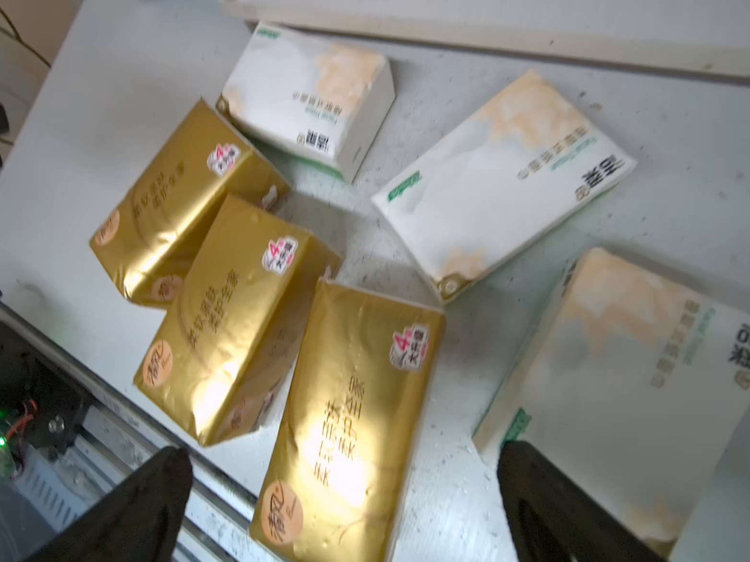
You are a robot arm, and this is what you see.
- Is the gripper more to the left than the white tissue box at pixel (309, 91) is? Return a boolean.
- False
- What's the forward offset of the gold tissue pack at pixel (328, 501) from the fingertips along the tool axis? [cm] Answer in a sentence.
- Depth-wise, along the approach, the gold tissue pack at pixel (328, 501) lies in front of the fingers by 5.0 cm.
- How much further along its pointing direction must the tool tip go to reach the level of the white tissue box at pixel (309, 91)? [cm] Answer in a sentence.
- Along the gripper's pointing direction, the white tissue box at pixel (309, 91) lies ahead of the fingertips by 24.2 cm.
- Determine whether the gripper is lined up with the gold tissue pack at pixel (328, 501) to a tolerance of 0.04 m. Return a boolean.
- False
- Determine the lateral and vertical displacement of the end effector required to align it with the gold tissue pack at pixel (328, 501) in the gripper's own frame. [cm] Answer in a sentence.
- It's 0.6 cm to the left and 10.0 cm down in the gripper's frame.
